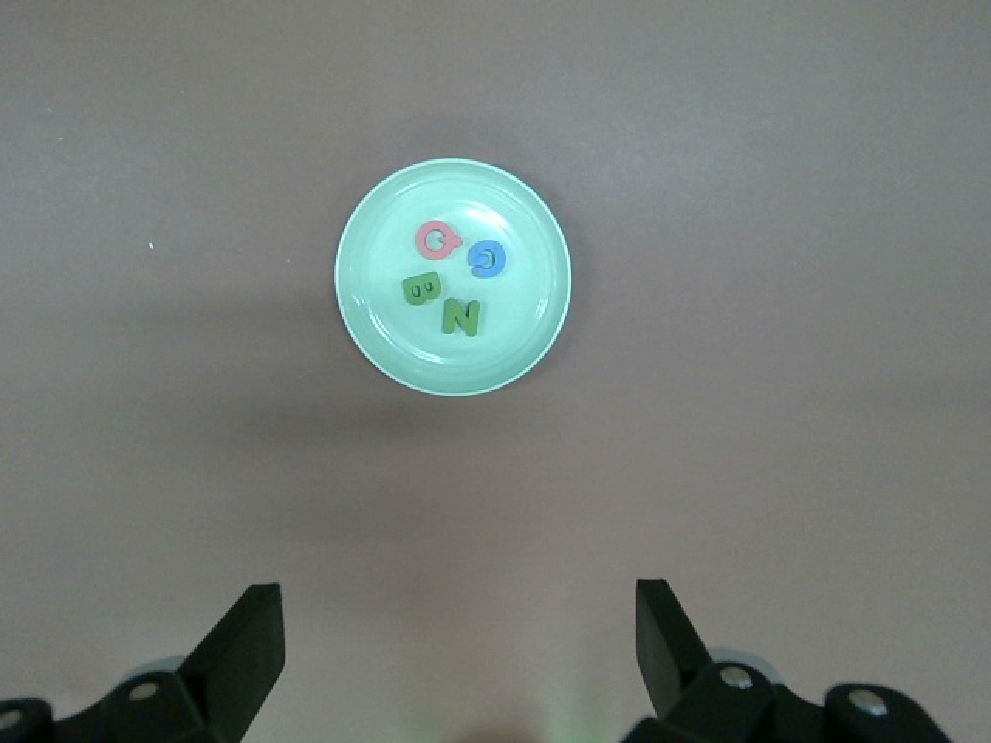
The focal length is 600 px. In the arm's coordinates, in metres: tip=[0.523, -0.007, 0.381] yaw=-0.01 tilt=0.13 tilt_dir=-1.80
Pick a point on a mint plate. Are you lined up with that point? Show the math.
Mint plate: at (496, 364)
Going straight down, the gripper lands at: (494, 340)
Error right in the image ≈ 0.002 m
Error up in the image ≈ -0.021 m
Image right, in the arm's axes = (cos(yaw), sin(yaw)) = (cos(-0.01), sin(-0.01)) = (1.000, -0.010)
Image up, in the arm's axes = (-sin(yaw), cos(yaw)) = (0.010, 1.000)
Move = error right * image right + error up * image up = 0.002 * (1.000, -0.010) + (-0.021) * (0.010, 1.000) = (0.002, -0.021) m
New position = tip + move = (0.523, -0.007) + (0.002, -0.021) = (0.525, -0.028) m
Length of the move = sqrt(0.002^2 + (-0.021)^2) = 0.021 m
Lined up (within 0.02 m)? 0.021 >= 0.02, so no
